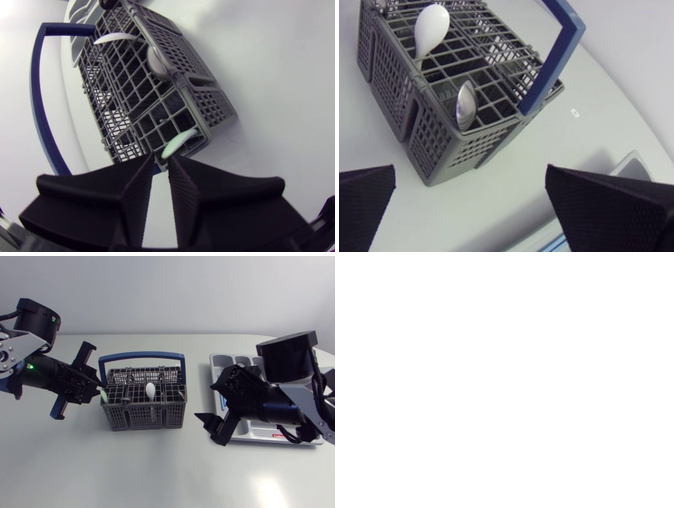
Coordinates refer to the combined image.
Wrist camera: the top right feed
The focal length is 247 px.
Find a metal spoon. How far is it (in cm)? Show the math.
Location: (465, 103)
Endpoints: (466, 80), (466, 130)
Apparent span = 130 - 80 = 50 px
Actual span ≈ 3.4 cm
Depth = focal length × actual span / apparent span = 247 × 3.4 / 50 = 16.8 cm
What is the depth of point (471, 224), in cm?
24.9
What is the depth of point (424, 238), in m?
0.22
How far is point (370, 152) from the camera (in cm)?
25.7
